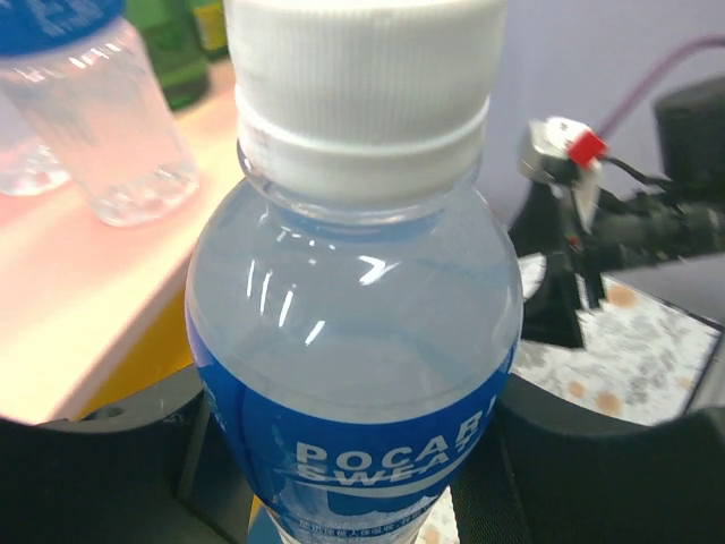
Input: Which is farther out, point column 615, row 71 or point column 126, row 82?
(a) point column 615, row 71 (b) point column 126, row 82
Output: (a)
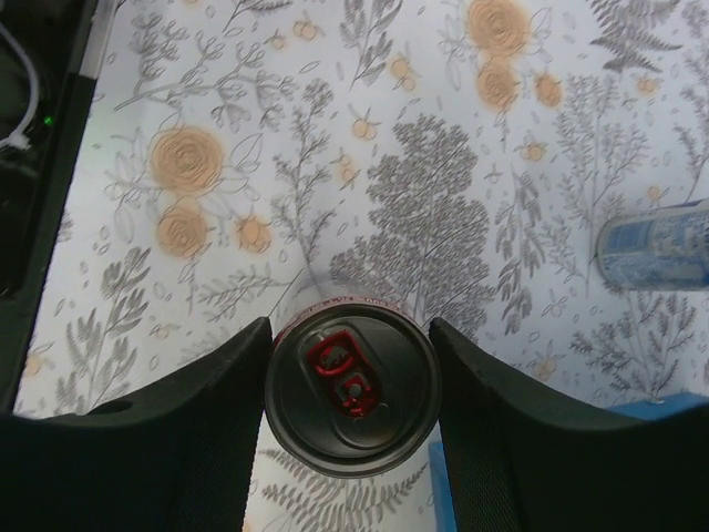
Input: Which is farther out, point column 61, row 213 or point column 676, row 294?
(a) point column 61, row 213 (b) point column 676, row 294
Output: (b)
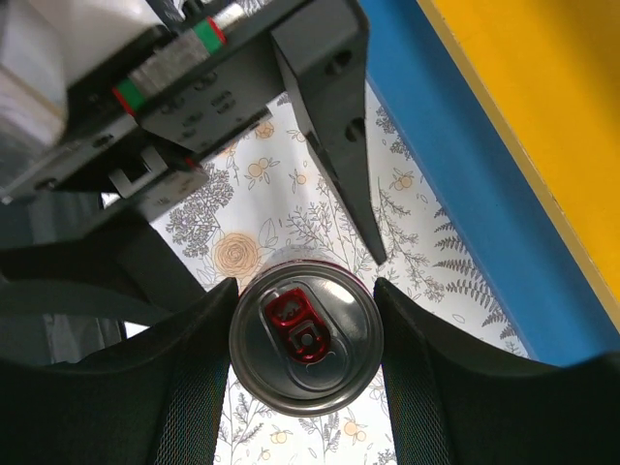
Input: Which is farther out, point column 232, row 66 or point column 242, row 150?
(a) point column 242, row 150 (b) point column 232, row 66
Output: (a)
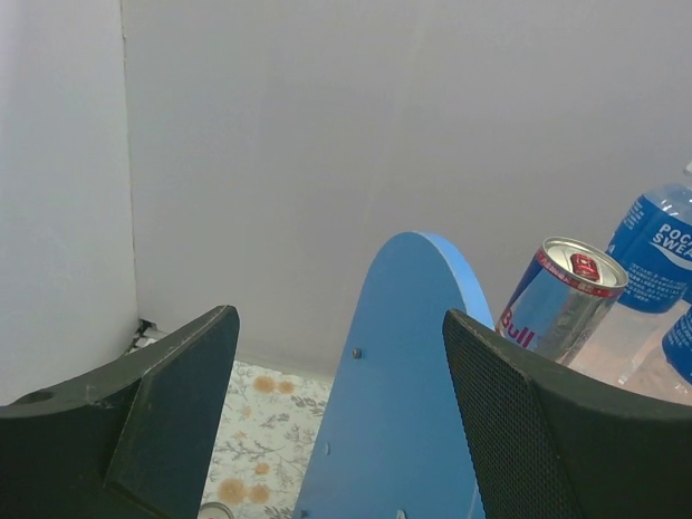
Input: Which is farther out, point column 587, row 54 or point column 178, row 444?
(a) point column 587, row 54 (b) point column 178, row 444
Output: (a)
